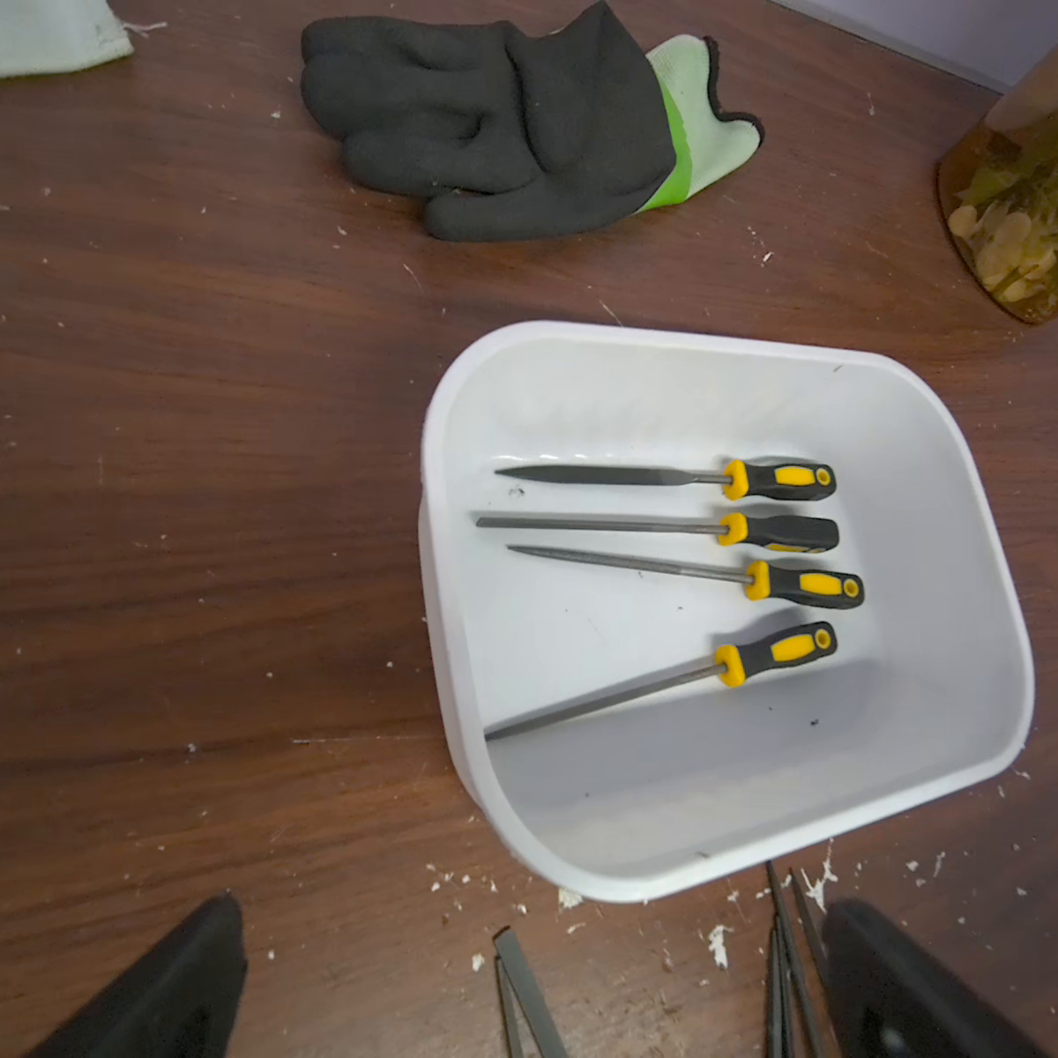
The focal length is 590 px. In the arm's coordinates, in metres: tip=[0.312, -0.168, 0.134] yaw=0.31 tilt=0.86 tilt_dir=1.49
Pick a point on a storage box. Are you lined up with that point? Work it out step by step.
Storage box: pixel (730, 780)
Spot straight below the gripper: (386, 842)
Offset right in the image ≈ 0.136 m
Offset up in the image ≈ 0.017 m
Image right, in the arm's axes = (cos(yaw), sin(yaw)) = (cos(0.31), sin(0.31)) = (0.952, 0.305)
Image up, in the arm's axes = (-sin(yaw), cos(yaw)) = (-0.305, 0.952)
Move = offset right × image right + offset up × image up = 0.136 × (0.952, 0.305) + 0.017 × (-0.305, 0.952) = (0.124, 0.058) m
New position = tip + move = (0.312, -0.168) + (0.124, 0.058) = (0.436, -0.110) m
Distance to move = √(0.124² + 0.058²) = 0.137 m
Lined up (within 0.02 m)? 0.137 ≥ 0.02, so no
